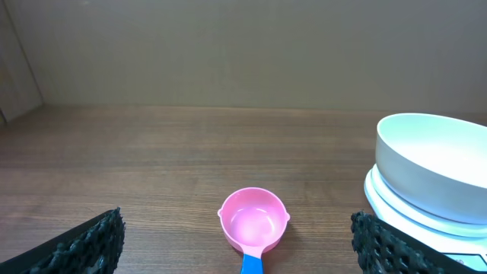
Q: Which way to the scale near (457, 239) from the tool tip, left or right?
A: right
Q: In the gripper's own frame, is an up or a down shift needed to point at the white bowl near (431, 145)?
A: down
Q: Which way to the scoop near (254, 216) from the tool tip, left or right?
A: right
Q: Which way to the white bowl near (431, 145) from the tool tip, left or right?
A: right
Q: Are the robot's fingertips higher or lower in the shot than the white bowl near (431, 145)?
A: lower
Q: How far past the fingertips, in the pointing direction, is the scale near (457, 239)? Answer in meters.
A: 0.118 m
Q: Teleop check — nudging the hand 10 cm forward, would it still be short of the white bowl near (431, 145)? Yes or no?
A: yes
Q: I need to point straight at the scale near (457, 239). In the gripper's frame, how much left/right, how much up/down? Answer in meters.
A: right 0.230 m and down 0.141 m
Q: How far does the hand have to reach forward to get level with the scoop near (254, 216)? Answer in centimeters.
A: 16.1 cm
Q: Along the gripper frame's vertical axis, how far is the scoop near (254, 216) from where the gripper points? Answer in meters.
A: down 0.150 m
